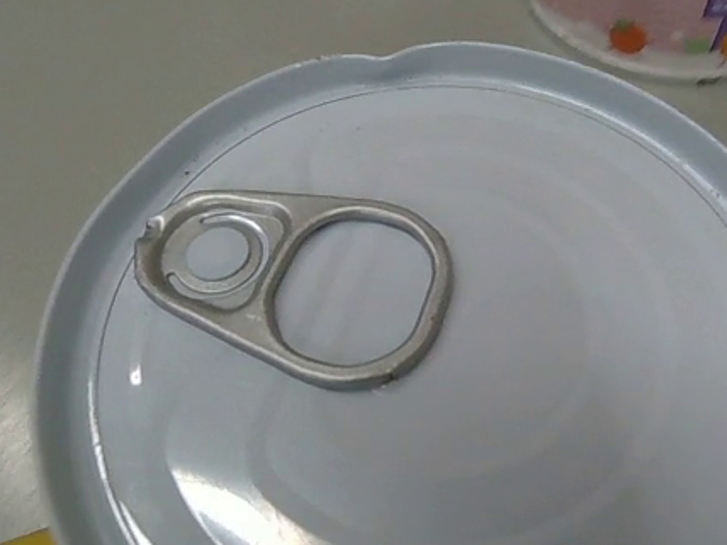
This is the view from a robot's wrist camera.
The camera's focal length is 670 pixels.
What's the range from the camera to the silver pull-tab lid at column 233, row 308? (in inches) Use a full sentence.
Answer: Along the camera's viewing axis, the silver pull-tab lid at column 233, row 308 is 2.4 in out.
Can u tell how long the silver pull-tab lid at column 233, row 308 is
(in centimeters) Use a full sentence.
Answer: Tip to tip, the silver pull-tab lid at column 233, row 308 measures about 2.9 cm.
